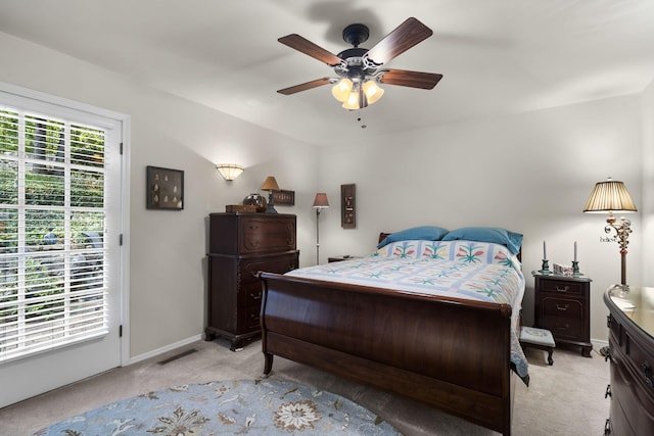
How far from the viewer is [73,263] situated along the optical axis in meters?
2.45

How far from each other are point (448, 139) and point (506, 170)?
2.63 ft

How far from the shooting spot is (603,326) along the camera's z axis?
10.5 ft

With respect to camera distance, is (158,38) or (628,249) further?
(628,249)

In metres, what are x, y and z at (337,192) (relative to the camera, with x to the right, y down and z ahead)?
(0.17, -0.41, 4.99)

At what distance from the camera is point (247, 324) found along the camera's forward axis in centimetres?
320

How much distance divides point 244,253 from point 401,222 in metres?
2.26

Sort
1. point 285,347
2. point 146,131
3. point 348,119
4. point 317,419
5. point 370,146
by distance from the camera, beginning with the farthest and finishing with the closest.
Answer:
1. point 370,146
2. point 348,119
3. point 146,131
4. point 285,347
5. point 317,419

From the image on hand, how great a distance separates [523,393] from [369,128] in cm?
332

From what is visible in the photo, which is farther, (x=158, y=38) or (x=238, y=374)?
(x=238, y=374)

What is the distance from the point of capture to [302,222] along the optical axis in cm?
484

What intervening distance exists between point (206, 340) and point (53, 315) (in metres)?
1.38

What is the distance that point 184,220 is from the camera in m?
3.24

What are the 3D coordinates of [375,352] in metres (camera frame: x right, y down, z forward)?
(0.31, 0.86, 1.99)

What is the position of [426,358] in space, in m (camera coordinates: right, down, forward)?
(0.57, 0.81, 1.80)

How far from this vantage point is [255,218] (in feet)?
10.9

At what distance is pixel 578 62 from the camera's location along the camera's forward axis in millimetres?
2488

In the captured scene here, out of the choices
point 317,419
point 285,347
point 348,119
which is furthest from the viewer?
point 348,119

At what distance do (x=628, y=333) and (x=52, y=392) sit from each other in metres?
3.42

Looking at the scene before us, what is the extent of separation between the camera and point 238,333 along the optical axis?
122 inches

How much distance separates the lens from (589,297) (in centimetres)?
300

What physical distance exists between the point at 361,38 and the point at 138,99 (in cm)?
212

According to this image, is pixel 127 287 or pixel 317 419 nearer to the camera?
pixel 317 419
